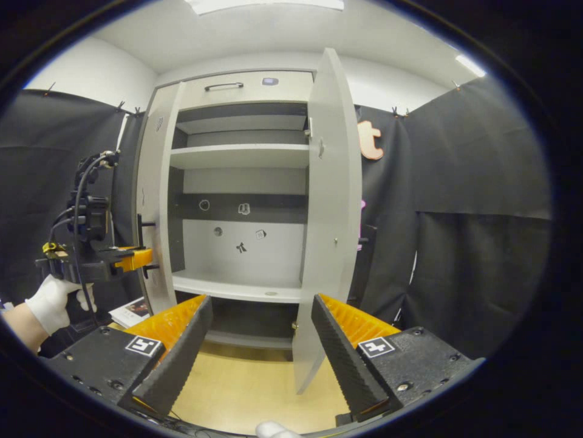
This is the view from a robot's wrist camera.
From the camera, how far is the spot at <359, 216>?
A. 418 millimetres
B. 216 millimetres
C. 809 millimetres
Answer:
B
From the camera, how far is the spot at <406, 202>?
A. 1037 millimetres
B. 1709 millimetres
Answer:
A
From the camera, how far is the spot at <203, 229>?
A. 798 millimetres
B. 523 millimetres
C. 343 millimetres
Answer:
A
From the camera, how far is the spot at <327, 132>?
A. 925 millimetres
B. 525 millimetres
C. 298 millimetres
D. 1630 millimetres
Answer:
C
